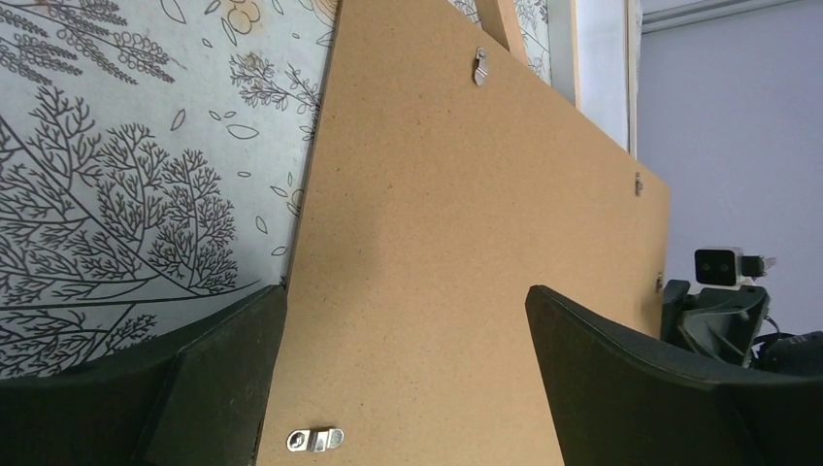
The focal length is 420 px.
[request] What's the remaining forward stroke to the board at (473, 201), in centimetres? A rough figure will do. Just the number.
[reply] 8
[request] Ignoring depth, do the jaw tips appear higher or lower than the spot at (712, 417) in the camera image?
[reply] higher
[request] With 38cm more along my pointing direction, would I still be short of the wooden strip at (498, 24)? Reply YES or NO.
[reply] NO
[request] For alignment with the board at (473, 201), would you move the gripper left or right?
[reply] right
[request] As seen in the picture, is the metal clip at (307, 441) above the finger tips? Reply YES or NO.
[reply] NO
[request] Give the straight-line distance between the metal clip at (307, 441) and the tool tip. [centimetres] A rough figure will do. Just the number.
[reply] 7
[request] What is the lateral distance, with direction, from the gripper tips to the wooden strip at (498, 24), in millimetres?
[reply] right by 56
